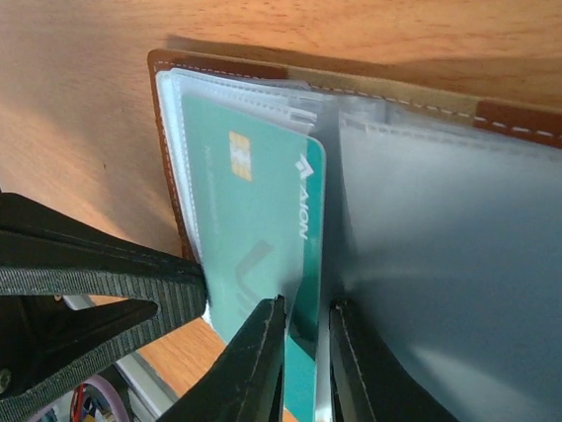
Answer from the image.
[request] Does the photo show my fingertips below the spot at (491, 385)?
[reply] no
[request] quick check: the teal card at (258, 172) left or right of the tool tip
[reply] left
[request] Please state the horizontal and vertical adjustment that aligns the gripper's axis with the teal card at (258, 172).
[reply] left: 1.2 cm / up: 3.4 cm
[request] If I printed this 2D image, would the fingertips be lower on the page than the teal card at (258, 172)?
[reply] yes
